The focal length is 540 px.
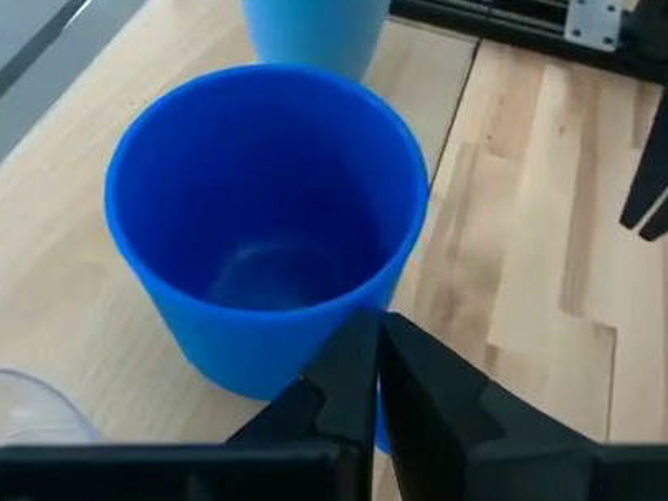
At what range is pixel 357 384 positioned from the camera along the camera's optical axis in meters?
0.073

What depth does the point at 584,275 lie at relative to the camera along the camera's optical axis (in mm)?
404

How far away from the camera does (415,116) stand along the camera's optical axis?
10.99 inches

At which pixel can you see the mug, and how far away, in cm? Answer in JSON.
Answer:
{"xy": [267, 219], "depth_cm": 21.1}

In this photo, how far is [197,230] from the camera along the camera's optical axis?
0.189 metres

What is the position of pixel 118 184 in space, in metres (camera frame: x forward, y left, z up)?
(0.138, 0.056, 0.017)

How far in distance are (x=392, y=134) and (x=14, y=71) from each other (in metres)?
1.820

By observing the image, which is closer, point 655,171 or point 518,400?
point 518,400

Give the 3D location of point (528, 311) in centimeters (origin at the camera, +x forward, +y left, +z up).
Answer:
(38.7, -14.0, -4.4)

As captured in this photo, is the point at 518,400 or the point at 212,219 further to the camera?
the point at 212,219

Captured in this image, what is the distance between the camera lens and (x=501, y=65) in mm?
519

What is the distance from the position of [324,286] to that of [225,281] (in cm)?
3.9

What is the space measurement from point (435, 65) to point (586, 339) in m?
0.220

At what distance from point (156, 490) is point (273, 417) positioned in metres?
0.029

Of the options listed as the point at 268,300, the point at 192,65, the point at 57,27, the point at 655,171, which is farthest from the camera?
the point at 57,27

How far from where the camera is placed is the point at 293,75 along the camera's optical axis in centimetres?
16.1

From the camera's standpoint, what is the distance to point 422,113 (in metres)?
0.280

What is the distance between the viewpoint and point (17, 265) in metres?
0.223
